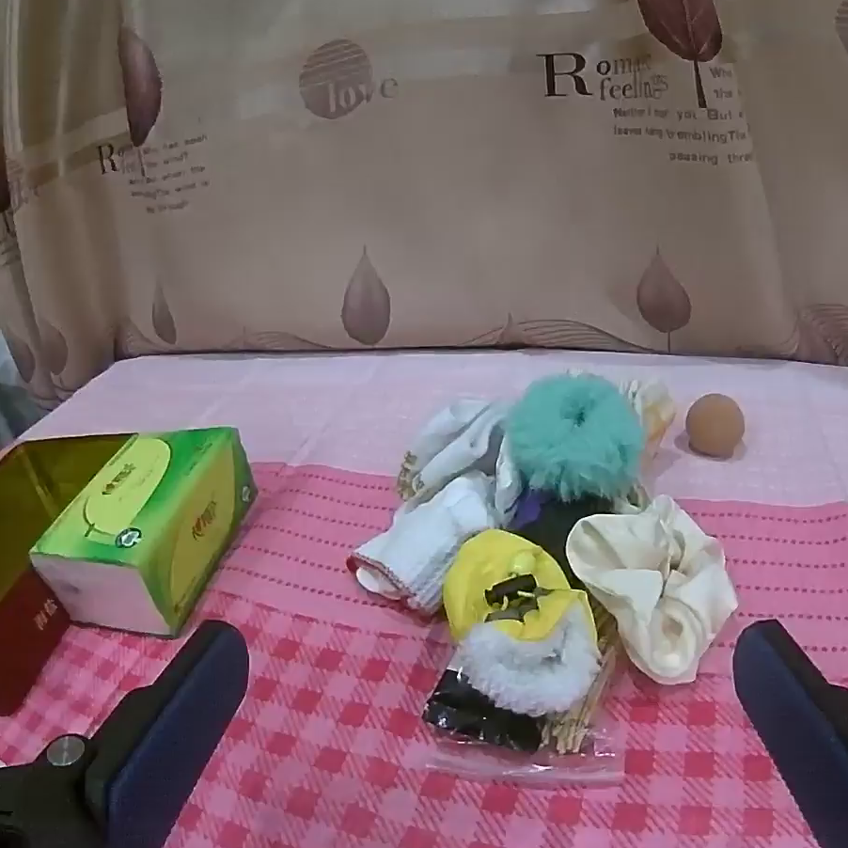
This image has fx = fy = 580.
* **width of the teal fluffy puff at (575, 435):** 0.071 m
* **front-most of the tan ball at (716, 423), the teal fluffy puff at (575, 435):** the teal fluffy puff
